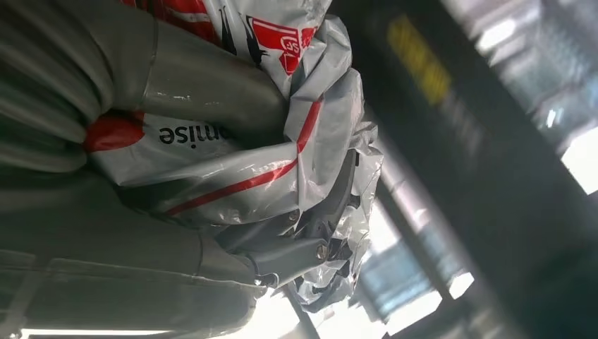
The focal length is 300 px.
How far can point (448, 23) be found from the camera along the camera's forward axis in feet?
1.085

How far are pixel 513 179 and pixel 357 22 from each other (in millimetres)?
230

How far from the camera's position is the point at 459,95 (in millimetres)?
315

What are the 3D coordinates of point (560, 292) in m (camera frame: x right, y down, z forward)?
(0.234, 0.106, 0.268)

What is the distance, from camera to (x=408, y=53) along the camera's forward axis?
32.9cm

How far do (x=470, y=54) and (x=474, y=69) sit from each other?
0.060 feet

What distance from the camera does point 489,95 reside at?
12.24 inches

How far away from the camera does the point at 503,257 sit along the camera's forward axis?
0.922 feet

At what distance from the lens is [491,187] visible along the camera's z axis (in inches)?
11.56

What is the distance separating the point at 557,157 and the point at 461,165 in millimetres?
88

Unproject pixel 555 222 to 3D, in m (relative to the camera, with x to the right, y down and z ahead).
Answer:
(0.239, 0.045, 0.279)

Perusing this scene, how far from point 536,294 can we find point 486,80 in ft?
0.697

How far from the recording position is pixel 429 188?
0.991ft

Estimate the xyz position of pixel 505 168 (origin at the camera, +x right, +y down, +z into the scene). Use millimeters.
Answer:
(204, -5, 295)

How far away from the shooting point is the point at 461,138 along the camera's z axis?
30.6 cm

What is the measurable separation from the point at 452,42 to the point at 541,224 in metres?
0.204

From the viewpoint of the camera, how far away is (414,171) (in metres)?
0.307
